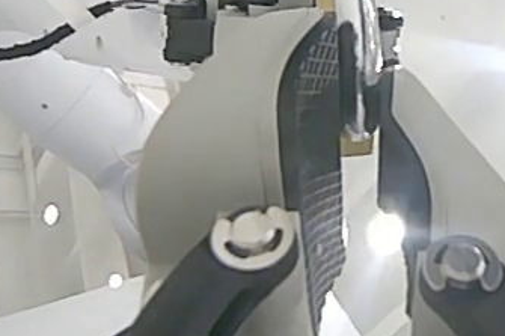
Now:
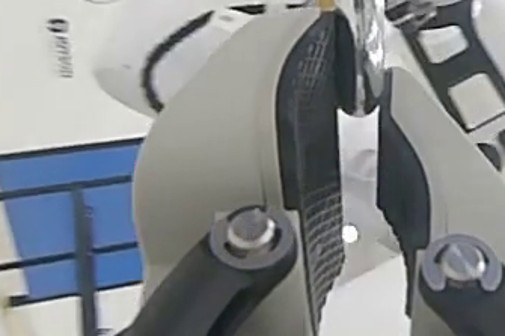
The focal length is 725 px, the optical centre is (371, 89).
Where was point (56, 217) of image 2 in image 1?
out of view
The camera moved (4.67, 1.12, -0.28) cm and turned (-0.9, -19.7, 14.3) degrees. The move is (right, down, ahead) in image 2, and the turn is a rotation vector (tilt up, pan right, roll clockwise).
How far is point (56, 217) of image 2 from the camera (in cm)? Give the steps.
Match in image 1: out of view, so can't triangulate
Depth ~ 526.9 cm
